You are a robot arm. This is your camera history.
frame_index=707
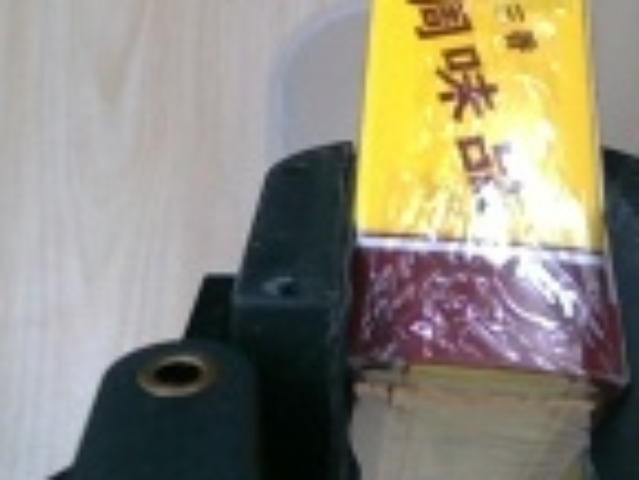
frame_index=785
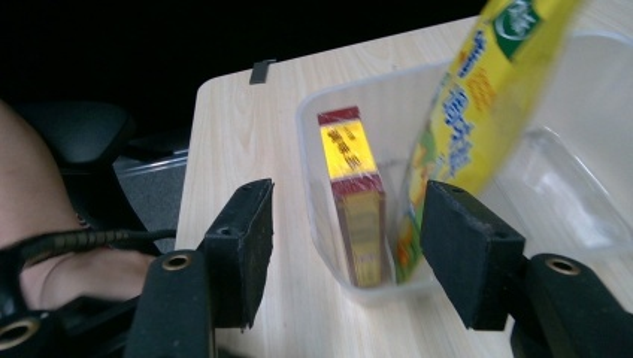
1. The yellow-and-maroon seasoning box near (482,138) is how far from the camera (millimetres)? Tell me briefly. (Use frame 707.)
Looks like 88 mm.
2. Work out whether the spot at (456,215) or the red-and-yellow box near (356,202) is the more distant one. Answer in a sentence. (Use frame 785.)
The red-and-yellow box near (356,202) is farther.
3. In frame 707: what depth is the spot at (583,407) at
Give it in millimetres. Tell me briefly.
83 mm.
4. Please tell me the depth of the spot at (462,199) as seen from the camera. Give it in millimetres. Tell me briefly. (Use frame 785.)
88 mm from the camera.
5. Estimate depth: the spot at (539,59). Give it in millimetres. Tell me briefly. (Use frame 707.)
Maybe 92 mm.
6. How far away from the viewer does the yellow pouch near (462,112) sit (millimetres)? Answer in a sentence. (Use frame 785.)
It's 166 mm away.
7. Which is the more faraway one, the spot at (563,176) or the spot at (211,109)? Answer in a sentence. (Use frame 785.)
The spot at (211,109) is more distant.
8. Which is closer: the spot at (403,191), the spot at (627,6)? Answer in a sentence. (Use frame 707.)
It looks like the spot at (403,191) is nearer.
